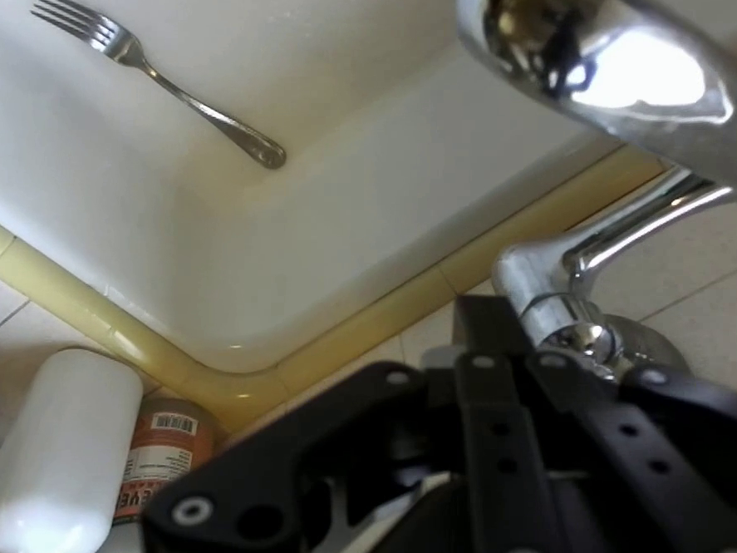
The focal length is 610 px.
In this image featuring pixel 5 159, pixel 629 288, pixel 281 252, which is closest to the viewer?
pixel 629 288

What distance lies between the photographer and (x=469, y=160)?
43.0cm

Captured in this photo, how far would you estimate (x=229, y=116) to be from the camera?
504mm

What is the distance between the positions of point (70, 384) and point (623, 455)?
0.386m

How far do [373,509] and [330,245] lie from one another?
0.365 meters

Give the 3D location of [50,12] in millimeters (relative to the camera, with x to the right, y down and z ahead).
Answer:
(-229, -190, 437)

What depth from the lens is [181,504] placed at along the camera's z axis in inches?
3.42

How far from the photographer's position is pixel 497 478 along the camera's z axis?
0.281 feet

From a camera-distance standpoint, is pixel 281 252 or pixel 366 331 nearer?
pixel 366 331

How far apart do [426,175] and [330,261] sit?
0.098 meters

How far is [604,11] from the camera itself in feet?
0.392

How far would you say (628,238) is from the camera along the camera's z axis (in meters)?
0.237

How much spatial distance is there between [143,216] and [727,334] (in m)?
0.400

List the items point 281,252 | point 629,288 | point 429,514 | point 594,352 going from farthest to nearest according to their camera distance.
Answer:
point 281,252, point 629,288, point 594,352, point 429,514

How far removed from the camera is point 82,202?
1.414ft

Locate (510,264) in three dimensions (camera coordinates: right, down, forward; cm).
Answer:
(5.9, -0.5, 25.1)

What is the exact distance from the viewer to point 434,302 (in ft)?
1.407

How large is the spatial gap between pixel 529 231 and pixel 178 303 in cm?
26.3

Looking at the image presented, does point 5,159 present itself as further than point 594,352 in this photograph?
Yes

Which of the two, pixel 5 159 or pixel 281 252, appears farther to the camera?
pixel 281 252

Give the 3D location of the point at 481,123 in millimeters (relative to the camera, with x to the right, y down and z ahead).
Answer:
(81, -110, 437)

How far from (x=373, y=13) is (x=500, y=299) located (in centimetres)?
36.6

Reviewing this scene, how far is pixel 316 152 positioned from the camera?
52.6 centimetres
